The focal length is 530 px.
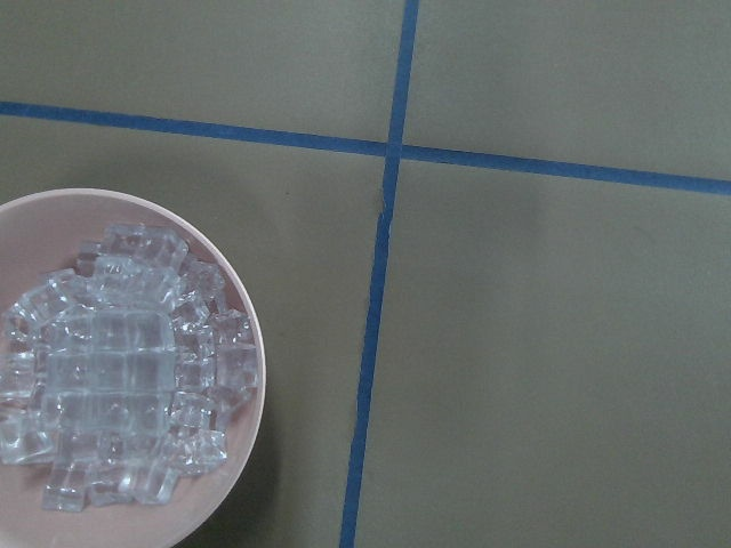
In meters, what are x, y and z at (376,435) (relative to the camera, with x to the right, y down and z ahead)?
(0.006, 0.114, 0.368)

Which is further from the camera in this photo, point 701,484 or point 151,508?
point 701,484

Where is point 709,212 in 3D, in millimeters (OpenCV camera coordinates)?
(242, -42, 372)

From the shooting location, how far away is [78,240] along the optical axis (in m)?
0.327

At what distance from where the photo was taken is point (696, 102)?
37.6 centimetres

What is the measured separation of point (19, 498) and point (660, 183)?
18.25 inches

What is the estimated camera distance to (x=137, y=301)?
1.035 ft

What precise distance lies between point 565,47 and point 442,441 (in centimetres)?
29.4

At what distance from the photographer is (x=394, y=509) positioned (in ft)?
1.197

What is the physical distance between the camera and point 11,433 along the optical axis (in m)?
0.305

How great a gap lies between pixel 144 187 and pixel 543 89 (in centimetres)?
29.4

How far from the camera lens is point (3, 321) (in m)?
0.329

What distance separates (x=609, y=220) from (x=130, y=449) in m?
0.348

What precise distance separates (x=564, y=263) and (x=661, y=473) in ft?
0.523

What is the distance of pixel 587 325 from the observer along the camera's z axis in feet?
1.212

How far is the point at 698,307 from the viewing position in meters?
0.369

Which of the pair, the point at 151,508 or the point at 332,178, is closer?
the point at 151,508

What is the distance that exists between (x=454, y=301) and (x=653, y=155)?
0.176 metres

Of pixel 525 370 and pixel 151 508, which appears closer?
pixel 151 508

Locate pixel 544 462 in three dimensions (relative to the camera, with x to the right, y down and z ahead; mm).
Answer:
(122, 132, 365)

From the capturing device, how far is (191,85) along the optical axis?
15.04 inches
